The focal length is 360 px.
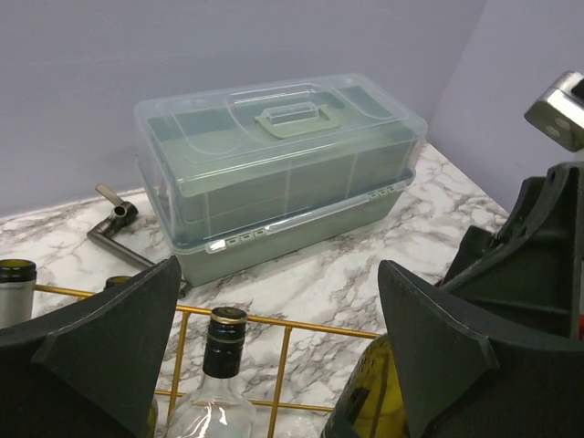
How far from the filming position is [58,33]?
17.89 inches

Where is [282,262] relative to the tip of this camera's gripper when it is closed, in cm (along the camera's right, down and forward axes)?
(-1.4, 4.6, 44.6)

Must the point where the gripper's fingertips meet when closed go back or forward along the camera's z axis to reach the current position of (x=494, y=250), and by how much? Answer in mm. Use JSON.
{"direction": "forward", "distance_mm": 59}

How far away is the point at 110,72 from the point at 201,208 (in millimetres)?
270

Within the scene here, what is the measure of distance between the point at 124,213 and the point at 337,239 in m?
0.360

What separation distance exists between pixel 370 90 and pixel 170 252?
1.401 feet

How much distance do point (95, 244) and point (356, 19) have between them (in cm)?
59.1

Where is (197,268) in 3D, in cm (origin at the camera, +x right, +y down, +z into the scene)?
(-13.5, 6.3, 49.6)

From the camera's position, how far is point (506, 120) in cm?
76.8

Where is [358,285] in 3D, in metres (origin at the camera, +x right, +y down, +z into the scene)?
(0.103, 0.101, 0.585)

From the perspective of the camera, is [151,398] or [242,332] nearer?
[151,398]

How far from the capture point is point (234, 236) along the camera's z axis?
46.8 centimetres

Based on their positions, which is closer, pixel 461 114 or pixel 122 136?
pixel 122 136

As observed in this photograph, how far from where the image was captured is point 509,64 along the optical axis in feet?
2.408

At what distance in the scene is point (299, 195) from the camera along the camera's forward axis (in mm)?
497

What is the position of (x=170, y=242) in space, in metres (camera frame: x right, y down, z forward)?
(-0.158, 0.024, 0.453)

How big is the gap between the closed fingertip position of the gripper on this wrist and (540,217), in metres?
0.140

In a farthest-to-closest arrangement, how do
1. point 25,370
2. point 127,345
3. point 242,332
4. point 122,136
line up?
point 122,136, point 242,332, point 127,345, point 25,370

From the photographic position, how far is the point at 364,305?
1.839 ft

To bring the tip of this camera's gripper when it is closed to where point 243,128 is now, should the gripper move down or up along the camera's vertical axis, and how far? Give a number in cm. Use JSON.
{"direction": "up", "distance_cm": 14.5}

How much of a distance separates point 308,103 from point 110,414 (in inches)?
19.84

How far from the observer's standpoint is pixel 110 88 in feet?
1.734

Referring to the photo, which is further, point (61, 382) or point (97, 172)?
point (97, 172)

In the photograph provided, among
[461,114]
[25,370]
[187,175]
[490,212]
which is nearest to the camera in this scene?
[25,370]

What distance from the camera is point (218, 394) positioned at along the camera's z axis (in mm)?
269

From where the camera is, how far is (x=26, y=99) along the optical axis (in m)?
0.487

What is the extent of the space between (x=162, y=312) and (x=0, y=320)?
21.6 cm
